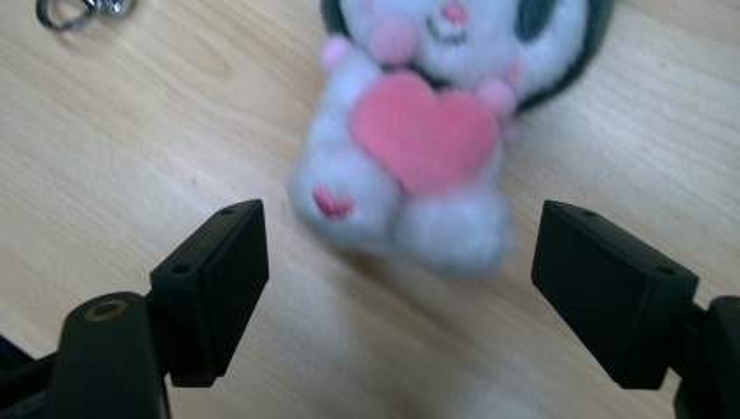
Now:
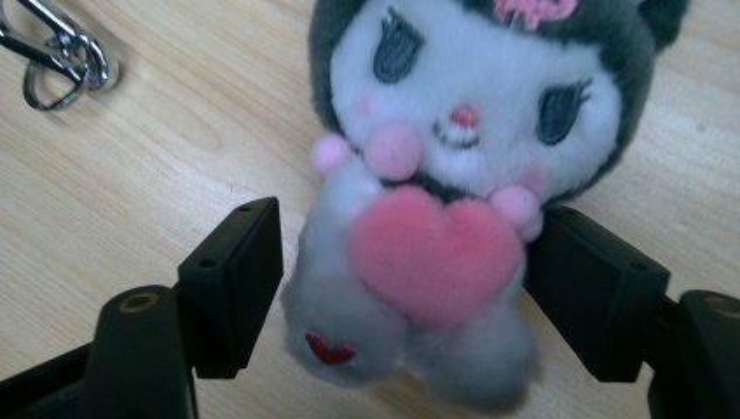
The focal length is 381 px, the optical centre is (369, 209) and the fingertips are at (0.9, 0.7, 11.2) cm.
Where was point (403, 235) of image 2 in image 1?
[399, 106]
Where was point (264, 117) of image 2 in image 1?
[270, 46]
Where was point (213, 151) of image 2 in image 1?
[220, 77]
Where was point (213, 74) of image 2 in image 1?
[222, 4]
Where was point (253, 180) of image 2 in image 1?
[258, 105]
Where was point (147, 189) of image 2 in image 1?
[156, 112]
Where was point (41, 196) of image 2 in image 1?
[52, 119]
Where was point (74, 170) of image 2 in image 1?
[85, 94]
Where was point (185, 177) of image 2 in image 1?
[193, 101]
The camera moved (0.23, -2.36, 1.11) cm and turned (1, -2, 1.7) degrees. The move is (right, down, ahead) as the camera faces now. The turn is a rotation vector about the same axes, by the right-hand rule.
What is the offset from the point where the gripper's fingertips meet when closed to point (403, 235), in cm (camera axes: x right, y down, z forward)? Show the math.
In image 1: (399, 106)
Lens distortion: small
Without the rotation = (399, 106) rotated by (-1, 2, -1.7) degrees = (409, 112)
Parallax in y = 112 − 235 = -123 px
Pixels from centre = 112 − 209 = -97 px
Depth = (focal length × move down − pixels from centre × move ahead) ÷ parallax = (381 × (-2.36) − (-97) × 1.11) ÷ (-123) = (-899.16 − (-107.67)) ÷ (-123) = -791.49 ÷ (-123) = 6.4 cm
Right of the camera = (x − centre x) × depth ÷ focal length = (403 − 369) × 6.4 ÷ 381 = 0.6 cm
Down from the camera = (y − centre y) × depth ÷ focal length = (235 − 209) × 6.4 ÷ 381 = 0.4 cm
From the fingertips = (right, down, depth) − fingertips = (0.6, 0.4, 6.4) − (0.9, 0.7, 11.2) = (-0.3, -0.3, -4.8) cm
Would closing now pinch that exact spot? maybe
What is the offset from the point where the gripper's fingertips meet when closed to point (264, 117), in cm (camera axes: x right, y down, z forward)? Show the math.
In image 1: (270, 46)
Lens distortion: small
Without the rotation = (270, 46) rotated by (-1, 2, -1.7) degrees = (280, 58)
Parallax in y = 58 − 117 = -59 px
Pixels from centre = 58 − 209 = -151 px
Depth = (focal length × move down − pixels from centre × move ahead) ÷ parallax = (381 × (-2.36) − (-151) × 1.11) ÷ (-59) = (-899.16 − (-167.61)) ÷ (-59) = -731.55 ÷ (-59) = 12.4 cm
Right of the camera = (x − centre x) × depth ÷ focal length = (264 − 369) × 12.4 ÷ 381 = -3.4 cm
Down from the camera = (y − centre y) × depth ÷ focal length = (117 − 209) × 12.4 ÷ 381 = -3.0 cm
From the fingertips = (right, down, depth) − fingertips = (-3.4, -3.0, 12.4) − (0.9, 0.7, 11.2) = (-4.3, -3.7, 1.2) cm
Would closing now pinch that exact spot? no
